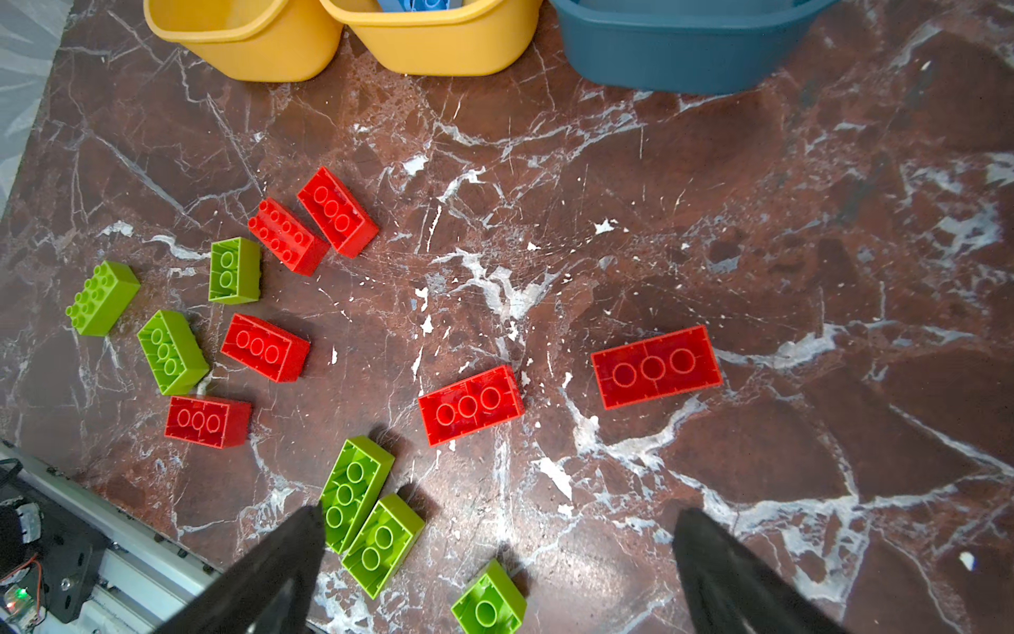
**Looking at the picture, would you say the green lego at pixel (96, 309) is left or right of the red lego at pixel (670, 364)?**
Left

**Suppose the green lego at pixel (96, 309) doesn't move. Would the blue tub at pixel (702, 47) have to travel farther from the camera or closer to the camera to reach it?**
Farther

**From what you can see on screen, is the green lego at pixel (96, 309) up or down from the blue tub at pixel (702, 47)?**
Down

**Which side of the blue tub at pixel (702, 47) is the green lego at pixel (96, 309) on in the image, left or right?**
Left

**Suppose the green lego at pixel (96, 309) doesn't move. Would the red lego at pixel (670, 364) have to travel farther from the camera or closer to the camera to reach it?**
Farther

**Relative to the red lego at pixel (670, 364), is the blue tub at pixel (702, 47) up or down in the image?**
Up

